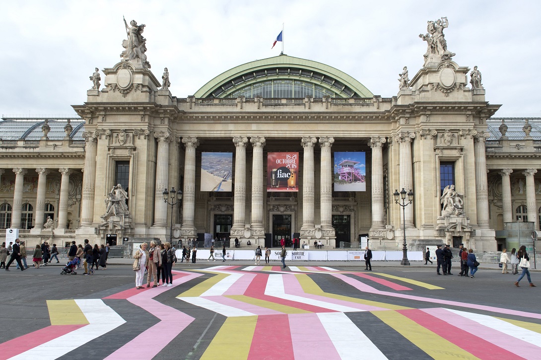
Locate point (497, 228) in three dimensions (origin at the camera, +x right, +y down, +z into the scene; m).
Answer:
(28.15, 5.97, 54.56)

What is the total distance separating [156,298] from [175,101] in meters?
35.8

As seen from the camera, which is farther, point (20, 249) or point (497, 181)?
point (497, 181)

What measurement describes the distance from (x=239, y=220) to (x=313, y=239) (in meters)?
7.87

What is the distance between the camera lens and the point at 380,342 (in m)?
7.73

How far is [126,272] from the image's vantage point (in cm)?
2423

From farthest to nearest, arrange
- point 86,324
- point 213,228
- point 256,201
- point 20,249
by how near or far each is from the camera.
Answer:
point 213,228 → point 256,201 → point 20,249 → point 86,324

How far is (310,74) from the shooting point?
60.6 meters

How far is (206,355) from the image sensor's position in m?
6.93

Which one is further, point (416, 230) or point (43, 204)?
point (43, 204)

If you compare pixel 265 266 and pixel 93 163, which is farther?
pixel 93 163

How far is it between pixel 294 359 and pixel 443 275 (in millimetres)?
19341

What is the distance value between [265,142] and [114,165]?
53.3ft

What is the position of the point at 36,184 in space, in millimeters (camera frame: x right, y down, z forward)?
(-31624, 605, 59594)

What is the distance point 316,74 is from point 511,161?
26780 mm

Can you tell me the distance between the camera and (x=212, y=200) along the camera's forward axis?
54.3 m

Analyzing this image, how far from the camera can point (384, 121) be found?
4641 cm

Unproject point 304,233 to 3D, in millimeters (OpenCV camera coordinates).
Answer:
(3498, 5436, 44625)

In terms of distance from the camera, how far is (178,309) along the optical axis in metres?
11.6

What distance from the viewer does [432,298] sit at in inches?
560

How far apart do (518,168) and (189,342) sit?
53984 millimetres

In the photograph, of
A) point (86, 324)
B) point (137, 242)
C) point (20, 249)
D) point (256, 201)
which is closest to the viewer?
point (86, 324)

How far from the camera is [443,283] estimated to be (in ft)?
63.7
